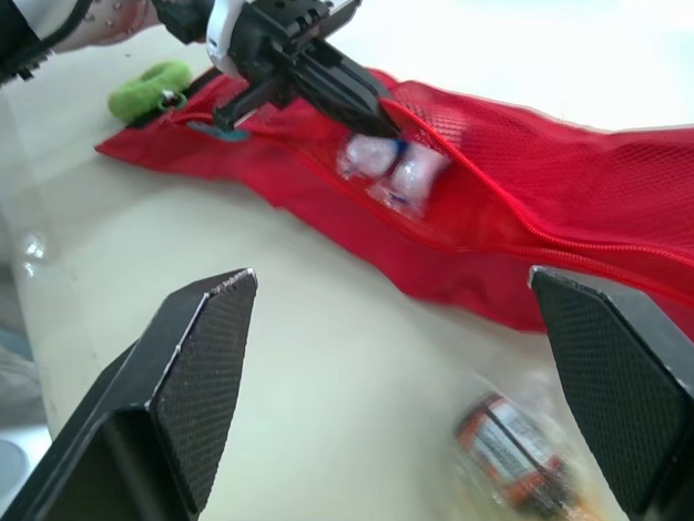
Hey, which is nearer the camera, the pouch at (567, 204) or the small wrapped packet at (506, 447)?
When the pouch at (567, 204) and the small wrapped packet at (506, 447) are compared by distance to the camera, the closer is the small wrapped packet.
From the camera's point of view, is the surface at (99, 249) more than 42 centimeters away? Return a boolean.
false
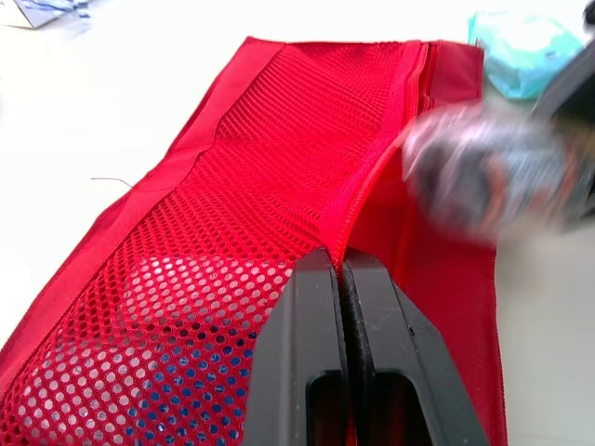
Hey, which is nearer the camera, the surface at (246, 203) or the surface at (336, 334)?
When the surface at (246, 203) and the surface at (336, 334) are compared by distance to the camera, the closer is the surface at (336, 334).
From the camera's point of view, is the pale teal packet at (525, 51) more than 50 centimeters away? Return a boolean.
false
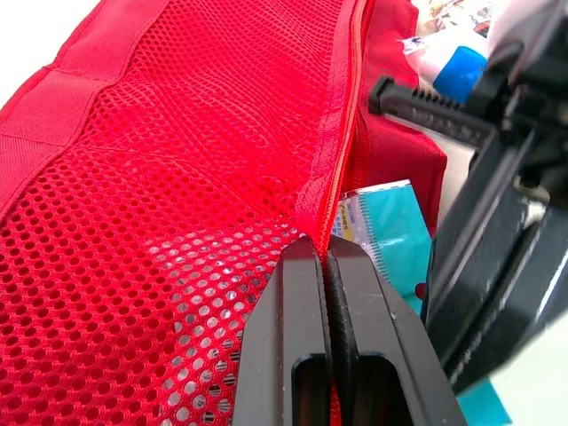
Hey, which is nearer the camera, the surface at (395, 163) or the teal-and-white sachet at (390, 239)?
When the surface at (395, 163) and the teal-and-white sachet at (390, 239) are compared by distance to the camera, the closer is the teal-and-white sachet at (390, 239).
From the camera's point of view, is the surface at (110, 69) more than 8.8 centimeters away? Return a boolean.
true
